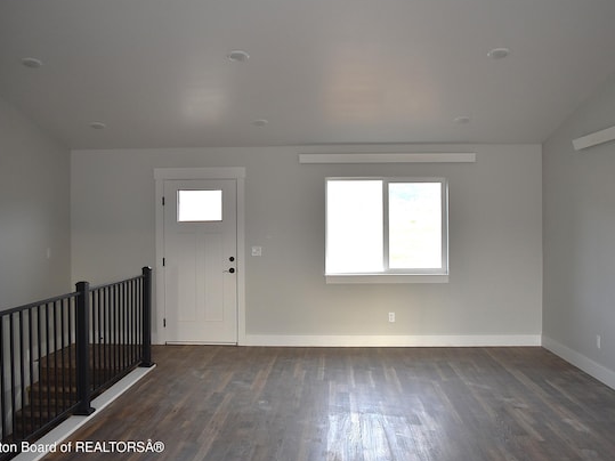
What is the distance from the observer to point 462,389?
389 centimetres

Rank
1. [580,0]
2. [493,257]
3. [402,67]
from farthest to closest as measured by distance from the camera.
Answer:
[493,257] > [402,67] > [580,0]

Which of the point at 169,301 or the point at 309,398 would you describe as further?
the point at 169,301

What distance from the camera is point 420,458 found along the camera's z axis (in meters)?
2.75

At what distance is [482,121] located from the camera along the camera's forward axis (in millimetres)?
4649

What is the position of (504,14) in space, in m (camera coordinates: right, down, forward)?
(1.37, -1.50, 3.05)

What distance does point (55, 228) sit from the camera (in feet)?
17.0

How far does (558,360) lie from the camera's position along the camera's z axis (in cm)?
469

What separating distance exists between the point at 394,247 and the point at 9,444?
3983 millimetres

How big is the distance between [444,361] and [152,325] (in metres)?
3.45

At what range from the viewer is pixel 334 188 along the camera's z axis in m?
5.29

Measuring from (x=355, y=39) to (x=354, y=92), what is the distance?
2.71 ft

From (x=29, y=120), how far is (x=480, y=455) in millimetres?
5138

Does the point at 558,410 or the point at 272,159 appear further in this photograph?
the point at 272,159

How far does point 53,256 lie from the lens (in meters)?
5.14

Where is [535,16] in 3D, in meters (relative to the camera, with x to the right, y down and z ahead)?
(1.59, -1.49, 3.08)

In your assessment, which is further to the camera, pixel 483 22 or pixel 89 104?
pixel 89 104

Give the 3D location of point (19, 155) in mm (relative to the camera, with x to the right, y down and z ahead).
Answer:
(-2984, -775, 4551)

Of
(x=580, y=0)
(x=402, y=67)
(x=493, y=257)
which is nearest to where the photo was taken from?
(x=580, y=0)

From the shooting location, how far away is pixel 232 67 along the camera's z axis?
12.1ft

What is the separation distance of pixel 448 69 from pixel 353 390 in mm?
2879

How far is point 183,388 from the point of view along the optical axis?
395 cm

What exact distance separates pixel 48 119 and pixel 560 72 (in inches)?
197
